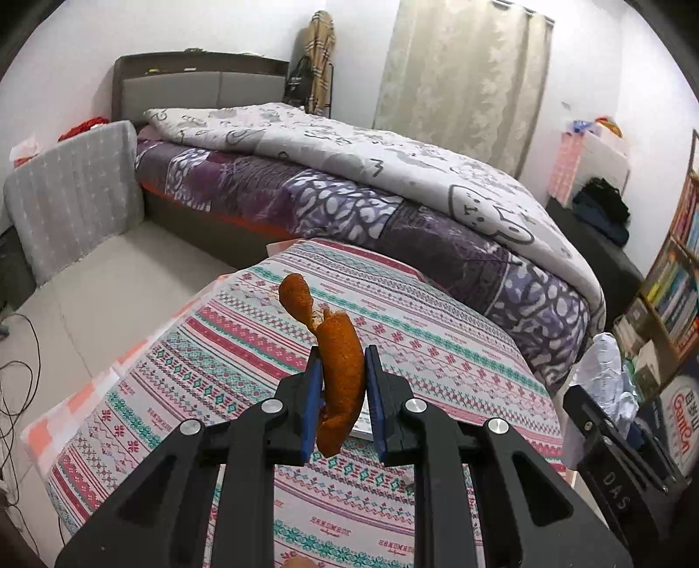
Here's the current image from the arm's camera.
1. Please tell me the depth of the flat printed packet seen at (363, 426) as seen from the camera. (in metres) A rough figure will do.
Around 0.26 metres.
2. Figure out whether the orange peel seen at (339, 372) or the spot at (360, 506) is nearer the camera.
The orange peel seen at (339, 372).
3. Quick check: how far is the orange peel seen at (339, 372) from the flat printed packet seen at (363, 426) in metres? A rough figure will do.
Around 0.19 metres.
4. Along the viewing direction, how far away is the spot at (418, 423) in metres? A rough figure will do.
Around 0.07 metres.
